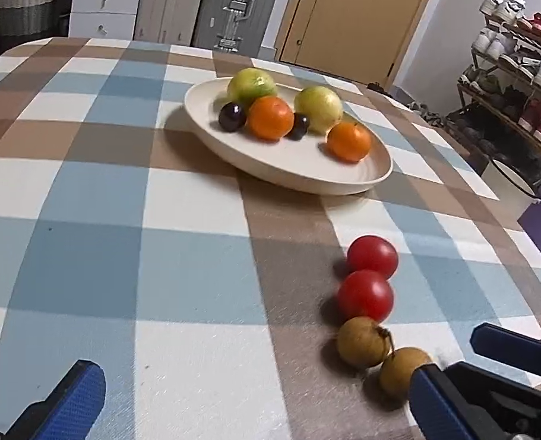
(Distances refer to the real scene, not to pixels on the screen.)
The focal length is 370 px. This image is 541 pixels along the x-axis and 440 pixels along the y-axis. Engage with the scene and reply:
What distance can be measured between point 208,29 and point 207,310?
2130 mm

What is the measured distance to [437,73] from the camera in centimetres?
275.4

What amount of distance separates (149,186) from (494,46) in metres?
2.19

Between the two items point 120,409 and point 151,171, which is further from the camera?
point 151,171

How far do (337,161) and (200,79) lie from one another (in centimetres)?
24.5

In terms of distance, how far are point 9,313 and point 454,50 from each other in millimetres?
3281

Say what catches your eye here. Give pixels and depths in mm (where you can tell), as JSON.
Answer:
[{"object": "shoe rack", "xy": [534, 70], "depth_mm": 1424}, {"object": "table", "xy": [76, 219], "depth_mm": 227}, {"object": "cream plate", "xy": [301, 170]}]

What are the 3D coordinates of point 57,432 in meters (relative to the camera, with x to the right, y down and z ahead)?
(-0.053, 0.051, 0.068)

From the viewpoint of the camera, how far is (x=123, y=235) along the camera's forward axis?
22.9 centimetres

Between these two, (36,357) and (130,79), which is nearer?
(36,357)

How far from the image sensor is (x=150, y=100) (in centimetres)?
40.1

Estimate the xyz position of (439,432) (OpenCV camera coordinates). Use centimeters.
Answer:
(4.7, 5.6, 7.9)

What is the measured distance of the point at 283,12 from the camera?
2.69 meters

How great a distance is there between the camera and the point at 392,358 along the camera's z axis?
18.8 centimetres

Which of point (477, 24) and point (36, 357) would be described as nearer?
point (36, 357)

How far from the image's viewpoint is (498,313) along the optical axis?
0.29 metres

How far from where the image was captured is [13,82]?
0.36 metres

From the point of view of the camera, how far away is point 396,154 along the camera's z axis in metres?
0.49
